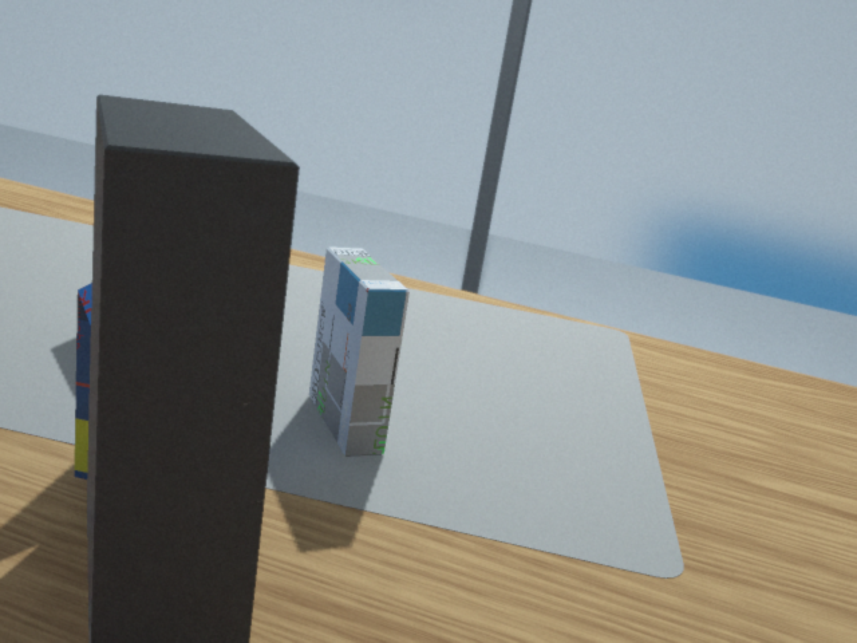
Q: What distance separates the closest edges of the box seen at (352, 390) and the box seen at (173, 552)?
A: 6.3 centimetres
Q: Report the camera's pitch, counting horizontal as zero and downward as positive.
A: 19 deg
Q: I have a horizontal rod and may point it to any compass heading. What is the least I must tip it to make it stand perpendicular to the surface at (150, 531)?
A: 0 deg
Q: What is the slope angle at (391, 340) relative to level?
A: 90 deg
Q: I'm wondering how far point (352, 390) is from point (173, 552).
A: 13.6 centimetres
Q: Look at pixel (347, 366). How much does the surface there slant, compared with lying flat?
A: 90 deg
